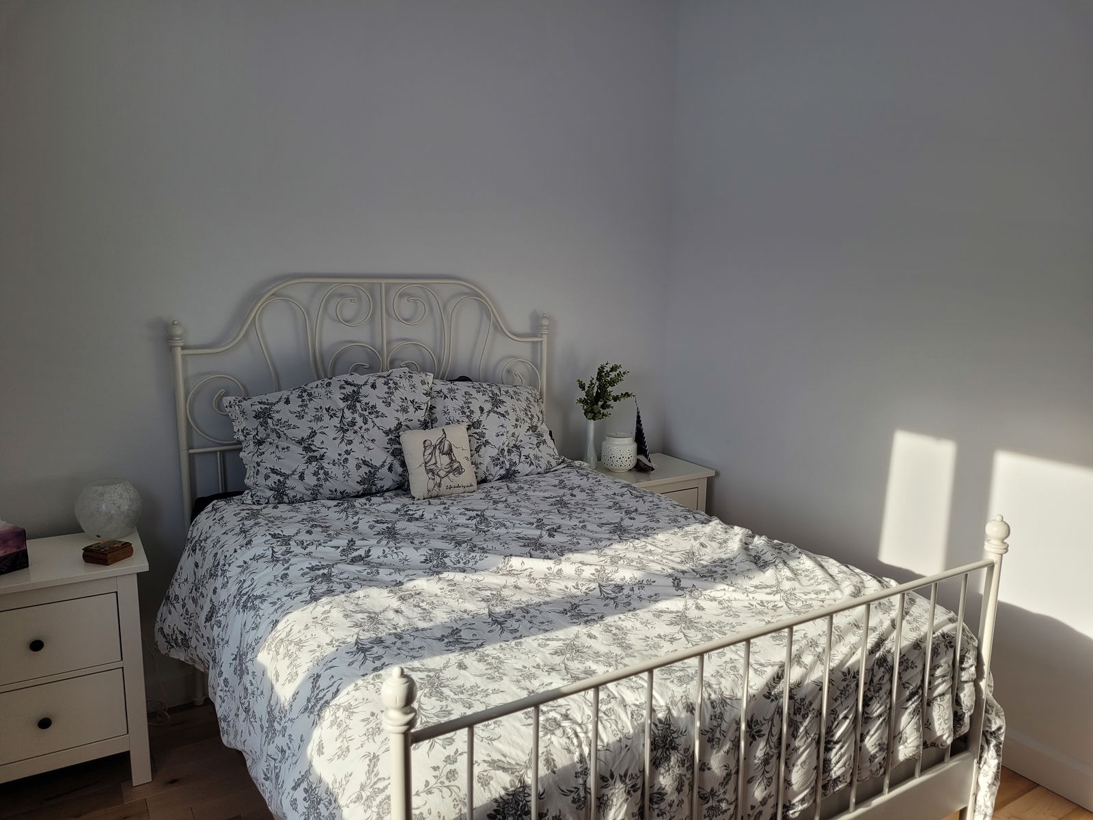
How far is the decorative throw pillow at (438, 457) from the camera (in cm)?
276.6
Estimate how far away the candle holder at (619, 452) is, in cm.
348.7
